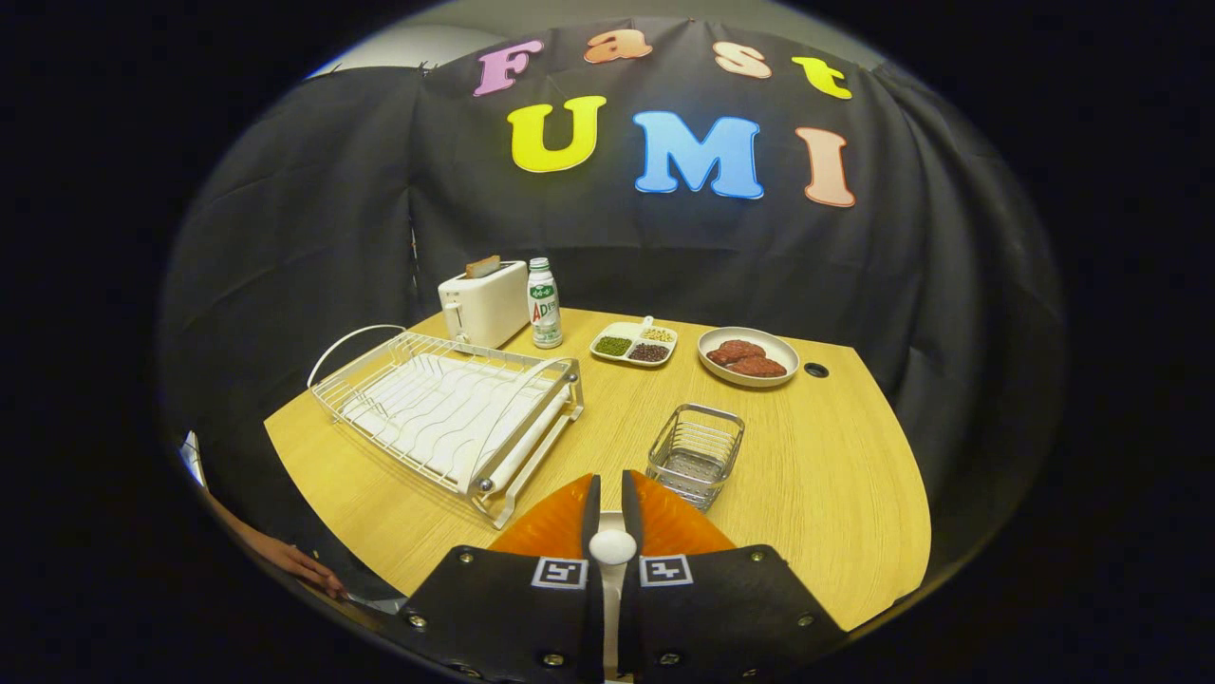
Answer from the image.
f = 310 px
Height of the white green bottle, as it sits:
18.3 cm
